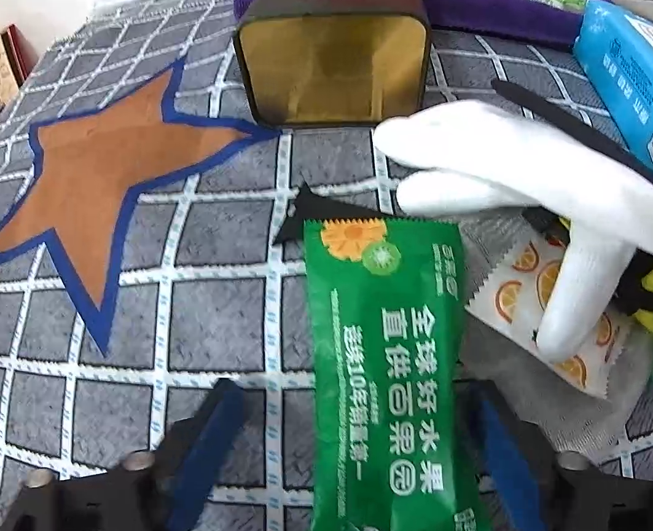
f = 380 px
Input: Between pixel (295, 301) and pixel (570, 82), how much farther out is the latter?
Output: 6.5 centimetres.
Input: Roughly how much farther back than pixel (590, 318) is pixel (473, 106)?
Output: 2.4 centimetres.
Input: how far away is pixel (271, 422) from pixel (295, 301)
Output: 4.2 centimetres.
Input: Distance of pixel (271, 422) from camera < 6.1 centimetres?
Output: No.
Input: I'm wondering how far pixel (590, 318) is from pixel (134, 443).
Output: 15.6 centimetres.
